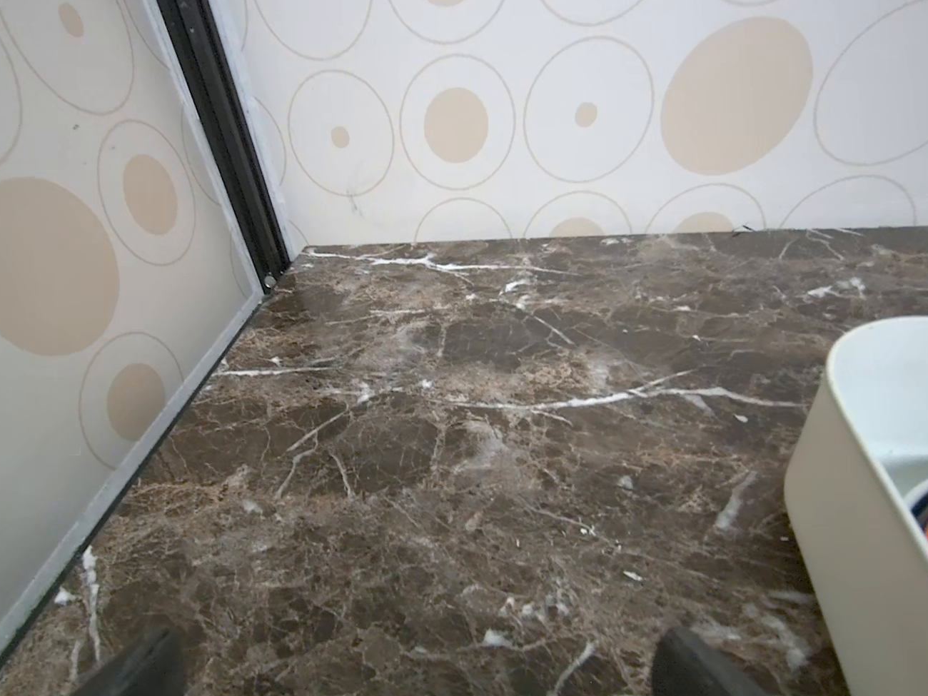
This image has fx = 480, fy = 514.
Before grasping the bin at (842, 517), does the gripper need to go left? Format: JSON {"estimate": false}
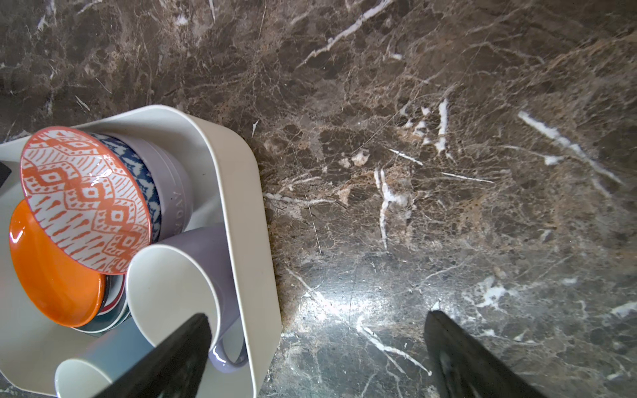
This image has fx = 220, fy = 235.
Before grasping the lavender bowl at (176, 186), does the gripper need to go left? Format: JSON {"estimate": true}
